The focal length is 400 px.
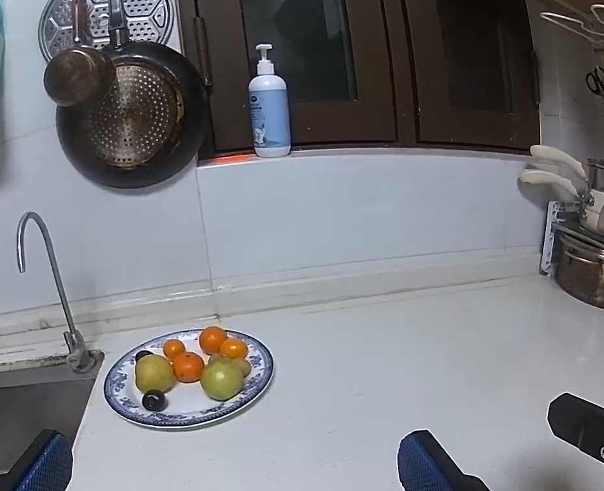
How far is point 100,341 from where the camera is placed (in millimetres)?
570

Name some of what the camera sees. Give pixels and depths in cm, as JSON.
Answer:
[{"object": "blue-and-white patterned round plate", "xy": [120, 399], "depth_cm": 40.8}, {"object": "white stone countertop", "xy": [337, 399], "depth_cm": 42.5}, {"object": "thin curved chrome tap", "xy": [61, 290], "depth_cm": 48.2}, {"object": "dark round frying pan", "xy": [130, 115], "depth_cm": 49.5}, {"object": "white pump bottle", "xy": [269, 105], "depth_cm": 58.9}]

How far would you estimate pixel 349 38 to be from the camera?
654 millimetres

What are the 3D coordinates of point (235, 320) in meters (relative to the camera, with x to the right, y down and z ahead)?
(-0.105, 0.120, 0.621)

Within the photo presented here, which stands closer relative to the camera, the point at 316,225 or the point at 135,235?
the point at 135,235

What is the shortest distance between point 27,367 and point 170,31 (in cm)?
58.1

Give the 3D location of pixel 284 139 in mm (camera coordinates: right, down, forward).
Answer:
(-23, -169, 617)

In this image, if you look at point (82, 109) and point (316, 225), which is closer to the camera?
point (82, 109)

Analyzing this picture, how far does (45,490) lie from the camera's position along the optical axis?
70 mm

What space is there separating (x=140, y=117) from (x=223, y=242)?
0.236m

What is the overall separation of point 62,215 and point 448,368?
23.90 inches

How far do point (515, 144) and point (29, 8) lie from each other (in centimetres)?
95.5

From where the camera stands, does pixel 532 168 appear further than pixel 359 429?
Yes

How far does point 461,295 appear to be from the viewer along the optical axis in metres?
0.690

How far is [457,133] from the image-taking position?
0.743 metres

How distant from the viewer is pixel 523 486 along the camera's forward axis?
280 millimetres

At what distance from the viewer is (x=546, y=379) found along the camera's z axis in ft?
1.429

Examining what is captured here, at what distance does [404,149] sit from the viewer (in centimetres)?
71.6
